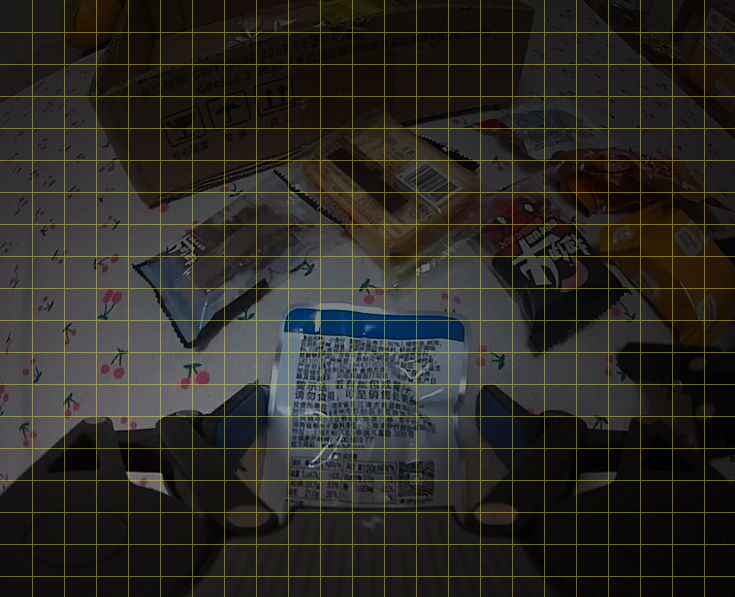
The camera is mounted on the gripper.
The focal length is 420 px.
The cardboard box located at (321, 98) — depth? Approximately 0.203 m.
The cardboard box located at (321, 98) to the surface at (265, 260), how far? 0.093 m
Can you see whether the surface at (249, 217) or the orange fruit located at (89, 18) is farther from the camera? It's the orange fruit located at (89, 18).
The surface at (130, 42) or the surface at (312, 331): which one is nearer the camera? Going with the surface at (312, 331).
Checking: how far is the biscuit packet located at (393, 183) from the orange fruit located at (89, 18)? Roughly 0.453 m in a straight line.
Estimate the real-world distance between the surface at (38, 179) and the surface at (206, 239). My estimate is 0.194 m.
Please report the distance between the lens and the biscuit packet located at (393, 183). The camera is 0.184 m from the biscuit packet located at (393, 183).
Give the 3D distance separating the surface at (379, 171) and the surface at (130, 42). I'd say 0.224 m.
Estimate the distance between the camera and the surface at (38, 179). 0.237 m or so.
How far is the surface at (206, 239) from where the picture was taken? 0.183 m or so.
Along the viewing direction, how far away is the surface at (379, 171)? I'd estimate 0.190 m.
